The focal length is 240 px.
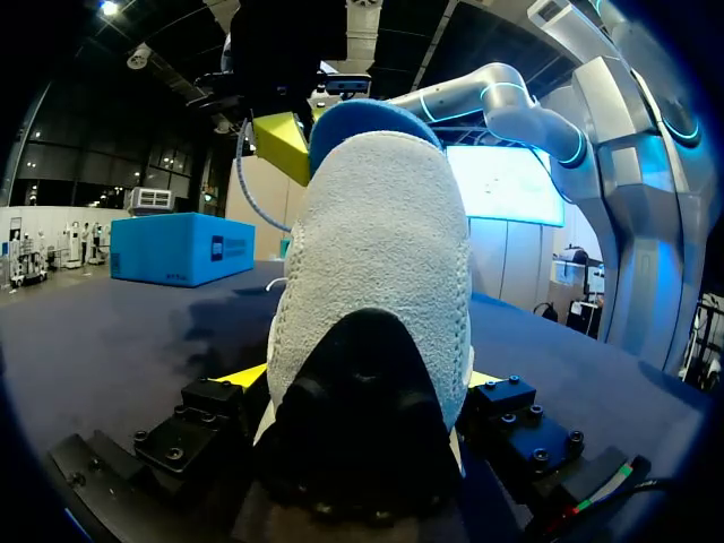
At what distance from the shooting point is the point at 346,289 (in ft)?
0.205

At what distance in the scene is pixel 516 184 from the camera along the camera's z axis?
1.528 m

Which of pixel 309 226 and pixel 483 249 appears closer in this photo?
pixel 309 226

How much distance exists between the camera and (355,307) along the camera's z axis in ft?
0.198

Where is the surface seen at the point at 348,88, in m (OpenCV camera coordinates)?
(-0.009, -0.149, 0.146)

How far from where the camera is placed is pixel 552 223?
1.396 metres

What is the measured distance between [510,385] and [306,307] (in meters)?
0.075

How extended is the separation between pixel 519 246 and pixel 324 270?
2730 millimetres

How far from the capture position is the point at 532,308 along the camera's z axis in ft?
7.225

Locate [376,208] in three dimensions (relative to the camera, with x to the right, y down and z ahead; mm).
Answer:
(5, -20, 68)

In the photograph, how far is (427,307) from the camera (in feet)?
0.200

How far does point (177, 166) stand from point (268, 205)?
496.1 centimetres

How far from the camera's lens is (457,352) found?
0.061 meters

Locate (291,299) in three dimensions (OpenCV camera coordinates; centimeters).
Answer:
(-2.0, 0.6, 6.7)

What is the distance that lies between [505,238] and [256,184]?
9.125ft

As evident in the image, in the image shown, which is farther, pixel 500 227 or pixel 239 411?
pixel 500 227

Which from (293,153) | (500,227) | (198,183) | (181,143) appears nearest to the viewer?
(293,153)

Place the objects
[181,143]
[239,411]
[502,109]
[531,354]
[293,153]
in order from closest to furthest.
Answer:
1. [239,411]
2. [293,153]
3. [531,354]
4. [502,109]
5. [181,143]

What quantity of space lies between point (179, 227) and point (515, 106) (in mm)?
692

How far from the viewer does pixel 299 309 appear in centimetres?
6.4

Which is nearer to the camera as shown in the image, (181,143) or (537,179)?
(537,179)

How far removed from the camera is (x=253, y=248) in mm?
713

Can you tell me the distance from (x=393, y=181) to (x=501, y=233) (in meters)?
2.577
